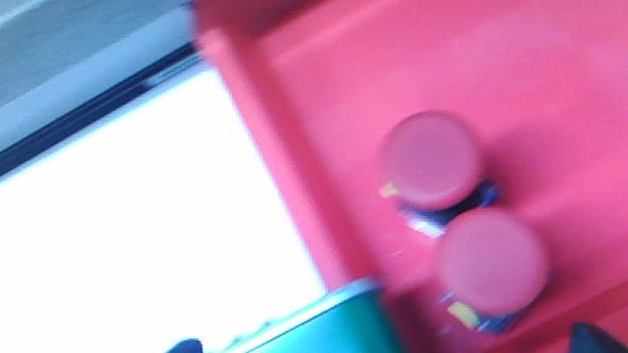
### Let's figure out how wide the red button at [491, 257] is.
3.7 centimeters

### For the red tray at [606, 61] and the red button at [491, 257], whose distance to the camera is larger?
the red tray

